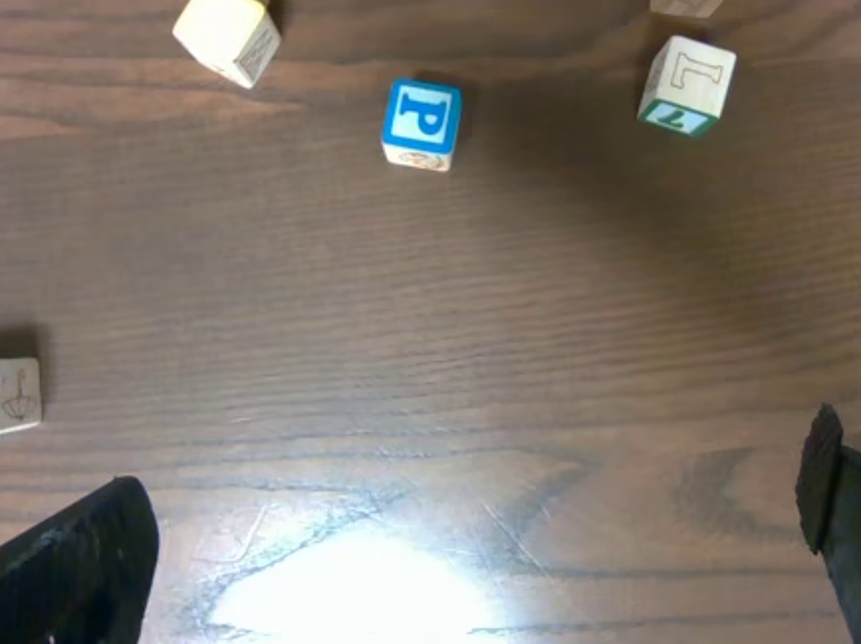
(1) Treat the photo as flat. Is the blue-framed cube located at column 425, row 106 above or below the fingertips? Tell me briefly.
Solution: In the photo, the blue-framed cube located at column 425, row 106 is above the fingertips.
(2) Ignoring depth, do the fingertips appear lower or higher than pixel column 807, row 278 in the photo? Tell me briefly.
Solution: The fingertips are lower in the photo.
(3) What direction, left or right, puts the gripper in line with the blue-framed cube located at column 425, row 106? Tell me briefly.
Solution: Confirmed: left.
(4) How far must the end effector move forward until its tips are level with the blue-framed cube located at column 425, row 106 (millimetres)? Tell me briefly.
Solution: 210mm from the fingertips.
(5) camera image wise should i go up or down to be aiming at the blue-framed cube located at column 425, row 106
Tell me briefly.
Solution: Go up.
